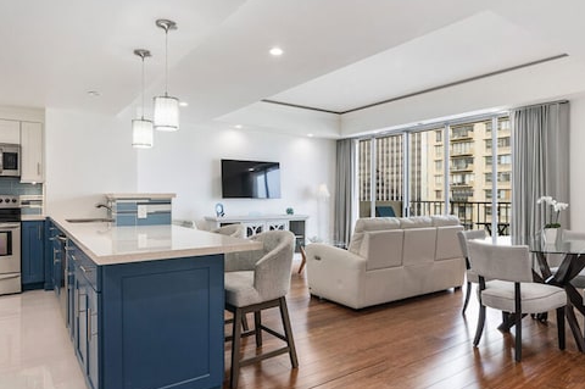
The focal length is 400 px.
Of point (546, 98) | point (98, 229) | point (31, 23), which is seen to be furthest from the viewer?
point (546, 98)

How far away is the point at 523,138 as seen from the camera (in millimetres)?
5611

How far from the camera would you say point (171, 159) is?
699 centimetres

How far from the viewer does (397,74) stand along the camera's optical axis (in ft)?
18.7

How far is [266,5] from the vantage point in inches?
104

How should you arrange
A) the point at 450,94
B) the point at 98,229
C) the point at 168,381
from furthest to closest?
the point at 450,94 → the point at 98,229 → the point at 168,381

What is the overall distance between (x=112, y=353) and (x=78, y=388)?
0.86 meters

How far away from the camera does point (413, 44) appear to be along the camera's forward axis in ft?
14.6

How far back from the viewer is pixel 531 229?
214 inches

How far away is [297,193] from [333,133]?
4.82 ft

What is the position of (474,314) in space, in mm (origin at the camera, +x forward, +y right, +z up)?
(4093, 1910, -1250)

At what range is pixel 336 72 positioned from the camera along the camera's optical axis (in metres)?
5.60

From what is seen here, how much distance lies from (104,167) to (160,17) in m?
3.56

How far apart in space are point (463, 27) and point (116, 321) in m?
3.95

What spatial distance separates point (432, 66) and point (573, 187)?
2.49 meters

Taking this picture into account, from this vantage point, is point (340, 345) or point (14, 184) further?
point (14, 184)

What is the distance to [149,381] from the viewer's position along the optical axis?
2161 millimetres

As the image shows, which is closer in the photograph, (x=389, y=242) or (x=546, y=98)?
(x=389, y=242)

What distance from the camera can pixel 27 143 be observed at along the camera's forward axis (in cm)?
541

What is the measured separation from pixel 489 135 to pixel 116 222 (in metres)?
5.71

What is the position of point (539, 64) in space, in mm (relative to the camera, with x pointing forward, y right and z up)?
(5094, 3223, 1699)

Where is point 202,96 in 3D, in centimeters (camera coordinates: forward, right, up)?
(506, -112, 122)
